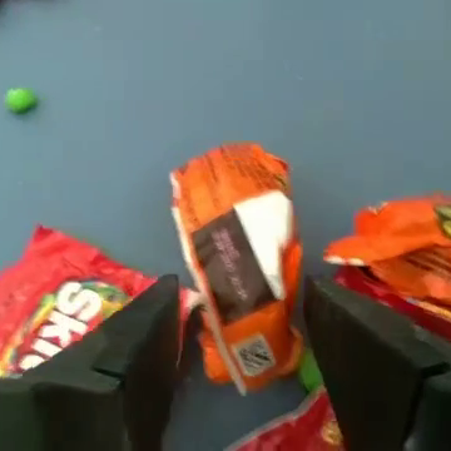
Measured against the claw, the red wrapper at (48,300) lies left.
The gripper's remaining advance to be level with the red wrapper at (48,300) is 1.7 centimeters.
